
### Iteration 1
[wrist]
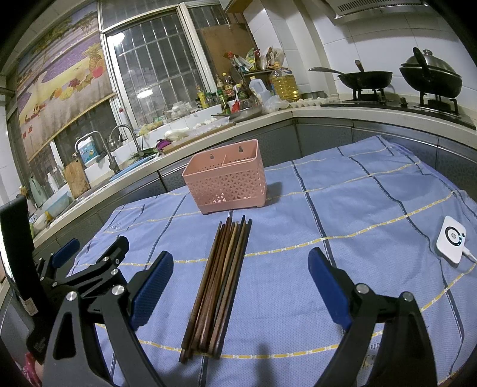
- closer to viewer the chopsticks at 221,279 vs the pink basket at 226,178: the chopsticks
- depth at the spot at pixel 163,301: 23.7 cm

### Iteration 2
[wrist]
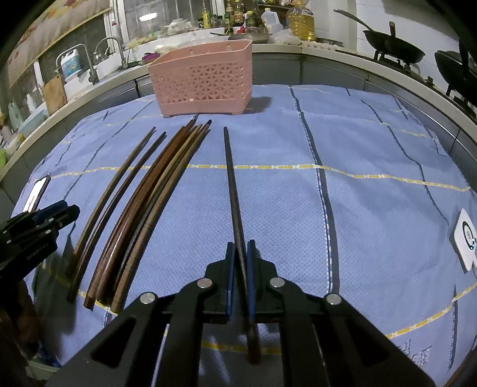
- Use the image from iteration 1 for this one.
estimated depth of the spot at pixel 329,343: 13.4 cm

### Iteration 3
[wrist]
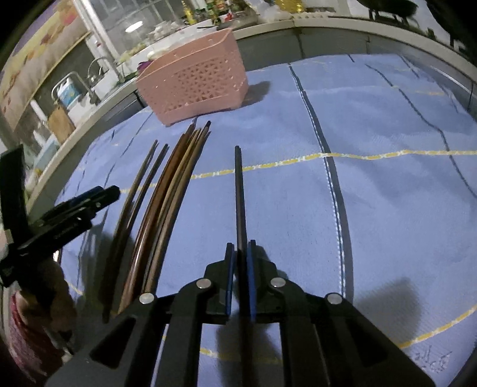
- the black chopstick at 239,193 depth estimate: 15.4 cm
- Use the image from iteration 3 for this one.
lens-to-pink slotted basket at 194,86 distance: 21.5 cm

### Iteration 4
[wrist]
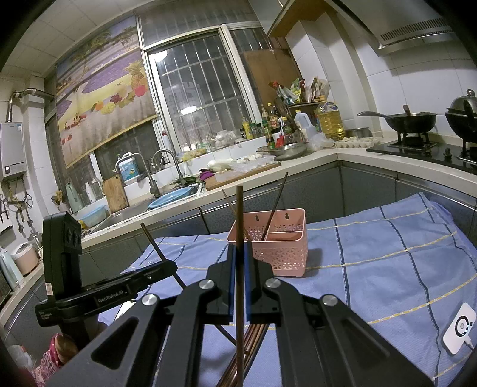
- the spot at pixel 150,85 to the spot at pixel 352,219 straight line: 156.0 cm
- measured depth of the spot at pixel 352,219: 46.5 cm
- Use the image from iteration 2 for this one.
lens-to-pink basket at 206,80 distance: 22.1 cm

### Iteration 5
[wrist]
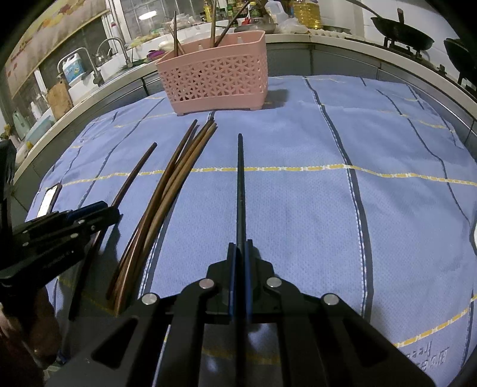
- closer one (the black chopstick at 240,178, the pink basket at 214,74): the black chopstick
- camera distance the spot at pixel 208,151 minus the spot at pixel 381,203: 7.5 cm

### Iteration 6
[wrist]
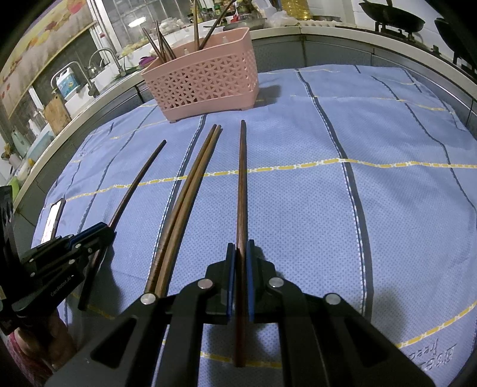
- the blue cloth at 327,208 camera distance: 12.7 cm
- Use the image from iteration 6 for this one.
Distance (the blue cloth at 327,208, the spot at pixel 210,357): 13.8 cm
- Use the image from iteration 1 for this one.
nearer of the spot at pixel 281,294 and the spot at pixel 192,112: the spot at pixel 281,294
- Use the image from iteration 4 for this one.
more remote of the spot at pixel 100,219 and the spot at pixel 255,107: the spot at pixel 255,107
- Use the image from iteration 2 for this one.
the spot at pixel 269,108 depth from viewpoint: 27.0 cm
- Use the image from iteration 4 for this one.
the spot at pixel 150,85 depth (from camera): 109.5 cm
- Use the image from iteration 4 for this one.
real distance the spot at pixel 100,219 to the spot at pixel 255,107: 145.3 cm
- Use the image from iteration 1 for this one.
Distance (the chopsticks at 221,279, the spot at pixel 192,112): 127.3 cm
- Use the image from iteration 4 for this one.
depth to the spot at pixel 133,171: 119.0 cm
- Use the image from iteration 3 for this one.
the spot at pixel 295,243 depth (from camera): 11.9 cm
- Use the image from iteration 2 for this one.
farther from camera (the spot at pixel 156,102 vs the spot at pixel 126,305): the spot at pixel 156,102
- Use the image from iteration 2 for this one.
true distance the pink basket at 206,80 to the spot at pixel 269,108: 11.1 cm
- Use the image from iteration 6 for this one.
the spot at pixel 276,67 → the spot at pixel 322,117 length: 67.6 cm
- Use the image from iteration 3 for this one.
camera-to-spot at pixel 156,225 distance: 16.3 cm
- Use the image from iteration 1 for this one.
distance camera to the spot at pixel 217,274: 25.5 cm
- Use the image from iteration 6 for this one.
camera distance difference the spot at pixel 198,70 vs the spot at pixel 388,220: 8.6 cm
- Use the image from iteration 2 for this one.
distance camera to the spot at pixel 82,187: 18.5 cm
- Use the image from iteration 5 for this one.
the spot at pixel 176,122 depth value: 25.7 cm
